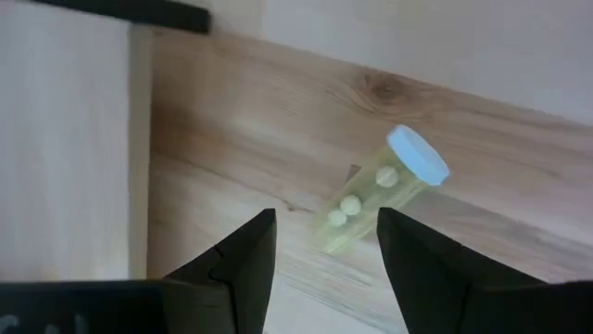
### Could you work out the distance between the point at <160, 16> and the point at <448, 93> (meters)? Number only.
0.120

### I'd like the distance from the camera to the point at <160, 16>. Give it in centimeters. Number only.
11.8

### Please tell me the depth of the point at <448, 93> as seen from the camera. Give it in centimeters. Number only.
12.2

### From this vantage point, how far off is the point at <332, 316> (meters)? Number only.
0.177

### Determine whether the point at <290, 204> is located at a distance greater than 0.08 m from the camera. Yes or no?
yes

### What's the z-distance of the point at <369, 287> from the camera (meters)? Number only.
0.162

